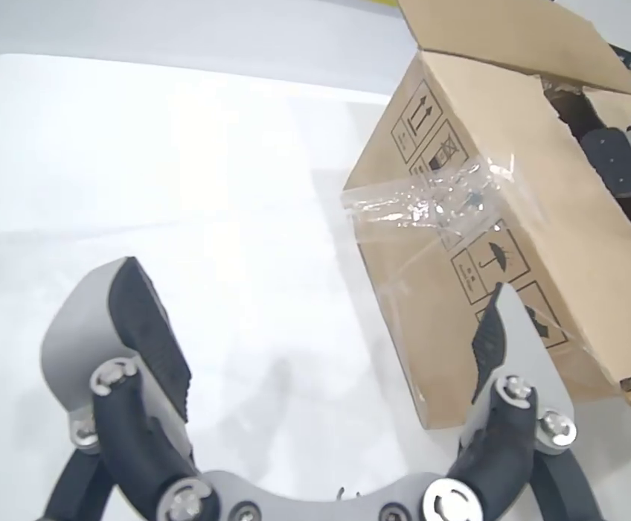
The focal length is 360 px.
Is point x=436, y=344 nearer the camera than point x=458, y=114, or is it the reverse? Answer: point x=458, y=114
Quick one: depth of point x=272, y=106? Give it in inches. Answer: 16.0
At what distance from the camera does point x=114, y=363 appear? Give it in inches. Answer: 3.2
